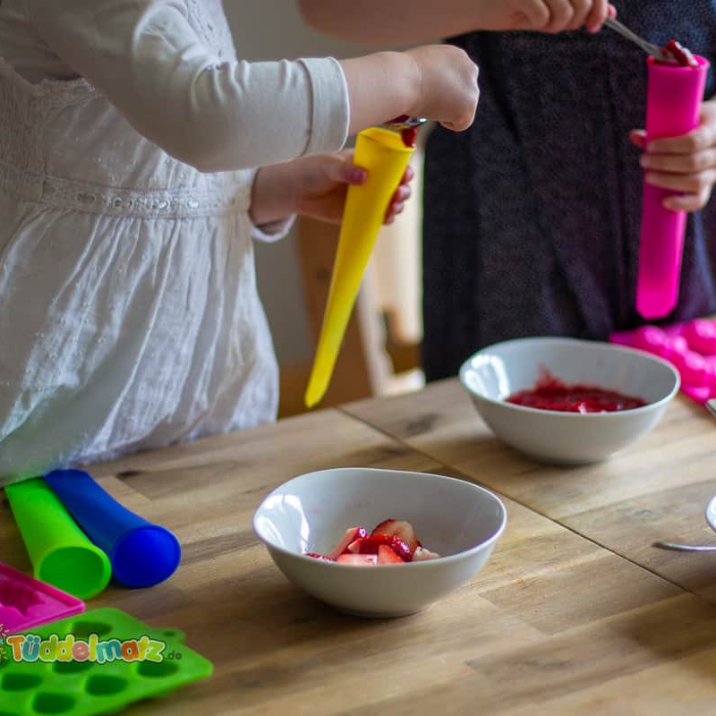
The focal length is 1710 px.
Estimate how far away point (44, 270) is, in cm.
109.7
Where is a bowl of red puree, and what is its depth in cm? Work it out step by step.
Location: (568, 396)
Endpoints: (465, 389), (669, 400)
Span in the image = √((669 - 465)² + (400 - 389)²) = 204 px
True span ≈ 14.2 cm
Depth = focal length × true span / span in the image = 1710 × 14.2 / 204 = 119.0 cm
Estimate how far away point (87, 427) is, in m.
1.124
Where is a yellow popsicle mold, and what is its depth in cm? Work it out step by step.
Location: (356, 245)
Endpoints: (311, 405), (388, 131)
Span in the image = √((388 - 311)² + (405 - 131)²) = 285 px
True span ≈ 19.2 cm
Depth = focal length × true span / span in the image = 1710 × 19.2 / 285 = 115.2 cm
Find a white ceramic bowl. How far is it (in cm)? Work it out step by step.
Location: (369, 506)
Endpoints: (257, 533), (498, 536)
Span in the image = √((498 - 257)² + (536 - 533)²) = 241 px
True span ≈ 13.9 cm
Depth = focal length × true span / span in the image = 1710 × 13.9 / 241 = 98.6 cm
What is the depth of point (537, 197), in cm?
142.7
